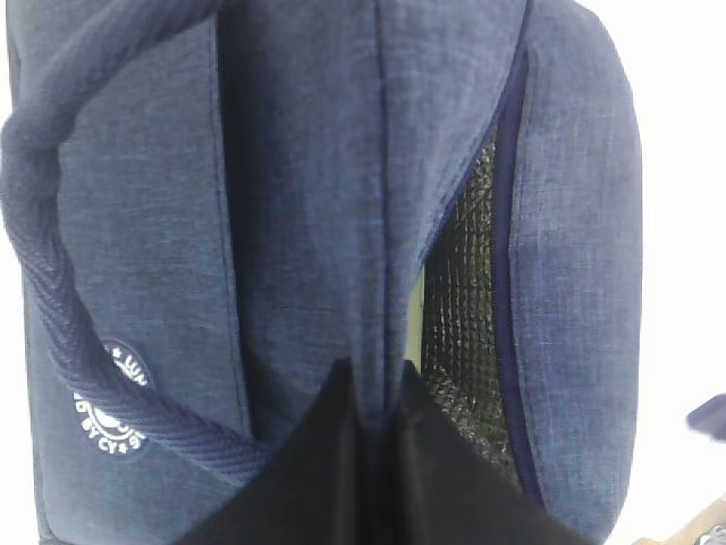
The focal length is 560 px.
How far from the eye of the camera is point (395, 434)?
0.089 meters

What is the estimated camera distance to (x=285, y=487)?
7.3 cm

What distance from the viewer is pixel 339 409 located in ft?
0.308

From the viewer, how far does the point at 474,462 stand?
8.0cm

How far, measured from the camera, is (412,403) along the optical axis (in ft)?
0.314

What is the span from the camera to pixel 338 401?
9.7 cm

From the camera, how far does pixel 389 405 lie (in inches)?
3.80

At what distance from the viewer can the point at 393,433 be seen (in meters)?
0.089
